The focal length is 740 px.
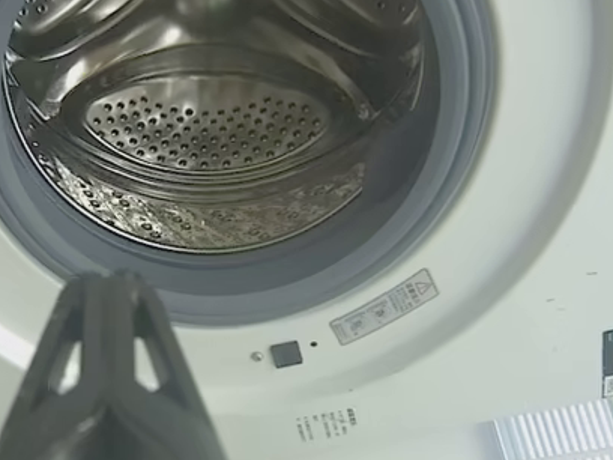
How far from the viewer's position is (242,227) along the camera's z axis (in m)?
0.555

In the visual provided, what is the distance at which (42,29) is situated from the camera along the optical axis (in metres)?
0.457

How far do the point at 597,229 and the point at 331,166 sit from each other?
176 mm

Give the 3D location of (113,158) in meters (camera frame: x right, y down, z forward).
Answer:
(-0.140, -0.052, 0.523)

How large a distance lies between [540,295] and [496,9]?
0.199 meters

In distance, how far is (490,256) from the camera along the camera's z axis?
21.38 inches

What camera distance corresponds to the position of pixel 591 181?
0.512 metres

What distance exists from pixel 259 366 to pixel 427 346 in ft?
0.413

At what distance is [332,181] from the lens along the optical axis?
532mm

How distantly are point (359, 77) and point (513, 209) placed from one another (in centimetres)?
13.6

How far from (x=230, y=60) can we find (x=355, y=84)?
0.272ft

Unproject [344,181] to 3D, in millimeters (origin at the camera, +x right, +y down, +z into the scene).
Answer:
(24, -34, 530)

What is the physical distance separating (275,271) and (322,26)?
7.25 inches

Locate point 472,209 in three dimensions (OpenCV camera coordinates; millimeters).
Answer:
(107, -13, 525)

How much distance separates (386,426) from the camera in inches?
23.30

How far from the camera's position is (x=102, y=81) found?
0.496 meters

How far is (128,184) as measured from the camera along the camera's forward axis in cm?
53.3

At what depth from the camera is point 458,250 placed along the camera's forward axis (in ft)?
1.775
